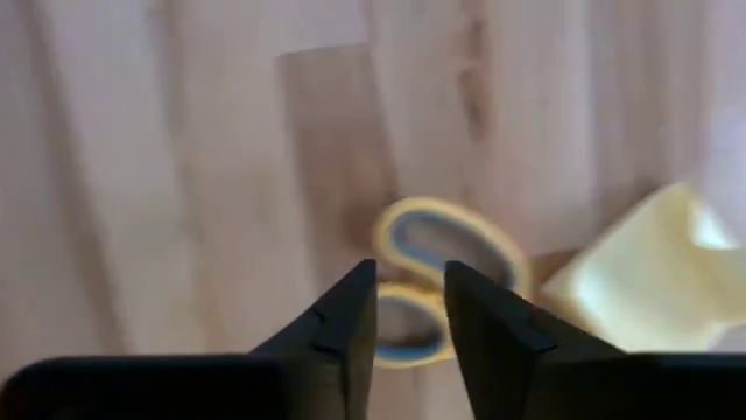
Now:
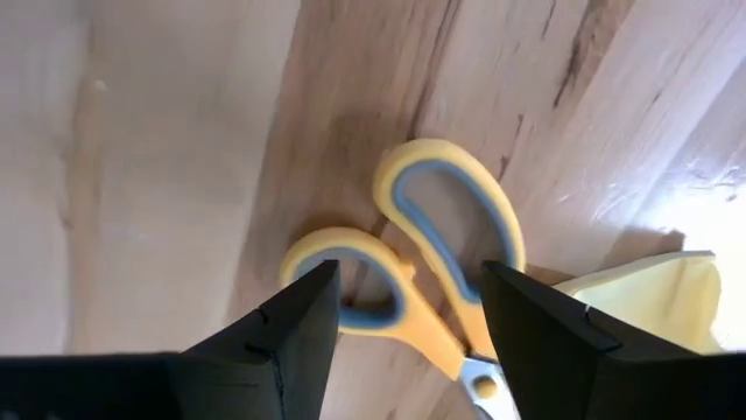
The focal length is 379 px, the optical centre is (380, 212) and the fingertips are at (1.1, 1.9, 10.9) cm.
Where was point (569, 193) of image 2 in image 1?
[528, 190]
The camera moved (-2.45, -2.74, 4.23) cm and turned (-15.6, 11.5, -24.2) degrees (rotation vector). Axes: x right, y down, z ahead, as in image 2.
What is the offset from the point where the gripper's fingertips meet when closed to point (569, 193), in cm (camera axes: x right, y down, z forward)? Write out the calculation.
Same point in image 1: (528, 190)
Lens distortion: small
Corrected for the turn = (528, 190) rotated by (15.6, -11.5, 24.2) degrees = (468, 136)
Disparity in x = 468 - 569 = -101 px
Pixels from centre = 468 - 380 = 88 px
Depth = (focal length * move right - pixels from centre * move ahead) / disparity = (379 * (-2.45) - 88 * 4.23) / (-101) = (-928.55 - 372.24) / (-101) = -1300.79 / (-101) = 12.9 cm
Right of the camera = (x - centre x) * depth / focal length = (569 - 380) * 12.9 / 379 = 6.4 cm
Down from the camera = (y - centre y) * depth / focal length = (193 - 212) * 12.9 / 379 = -0.6 cm
From the fingertips = (right, down, depth) - fingertips = (6.4, -0.6, 12.9) - (1.1, 1.9, 10.9) = (5.3, -2.5, 2.0) cm
Is that point where the fingertips would close? no
